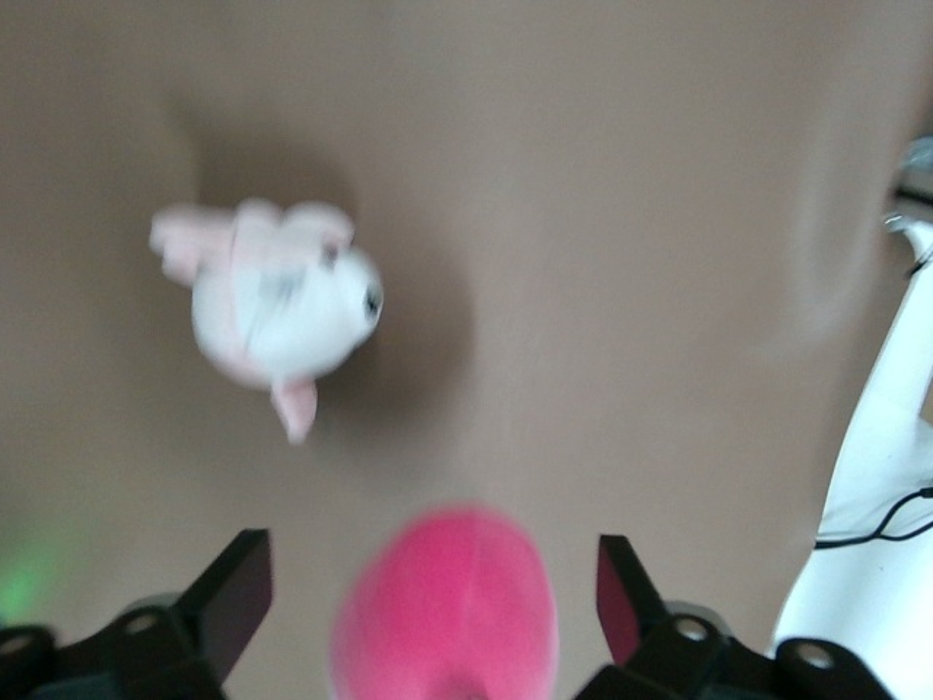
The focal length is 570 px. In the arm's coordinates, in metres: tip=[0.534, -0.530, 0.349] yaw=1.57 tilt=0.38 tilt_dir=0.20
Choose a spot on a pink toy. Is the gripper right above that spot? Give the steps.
Pink toy: pixel (448, 619)
Going straight down, the gripper lands at: (423, 248)
Gap right in the picture ≈ 0.003 m
Gap up in the picture ≈ -0.159 m
Picture right, in the arm's axes = (cos(yaw), sin(yaw)) = (cos(1.57), sin(1.57)) = (0.001, 1.000)
Picture up, in the arm's axes = (-sin(yaw), cos(yaw)) = (-1.000, 0.001)
Move = gap right · picture right + gap up · picture up = 0.003 · (0.001, 1.000) + (-0.159) · (-1.000, 0.001) = (0.159, 0.003) m
New position = tip + move = (0.534, -0.530) + (0.159, 0.003) = (0.693, -0.527) m
Distance to move = √(0.159² + 0.003²) = 0.159 m
Lined up (within 0.02 m)? 0.159 ≥ 0.02, so no
